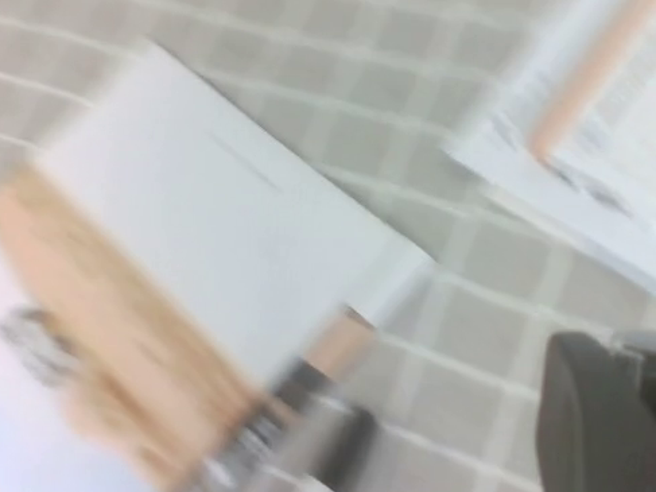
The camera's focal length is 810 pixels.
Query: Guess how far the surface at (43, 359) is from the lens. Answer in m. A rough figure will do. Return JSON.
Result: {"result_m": 0.45}
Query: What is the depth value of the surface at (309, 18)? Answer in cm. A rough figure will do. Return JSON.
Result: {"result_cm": 51}
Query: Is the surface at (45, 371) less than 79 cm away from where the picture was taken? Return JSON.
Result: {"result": true}
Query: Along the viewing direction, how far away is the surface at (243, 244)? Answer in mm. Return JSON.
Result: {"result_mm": 453}
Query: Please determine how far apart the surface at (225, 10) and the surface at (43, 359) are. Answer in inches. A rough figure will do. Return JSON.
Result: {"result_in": 10}
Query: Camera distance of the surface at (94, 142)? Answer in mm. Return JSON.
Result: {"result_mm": 510}
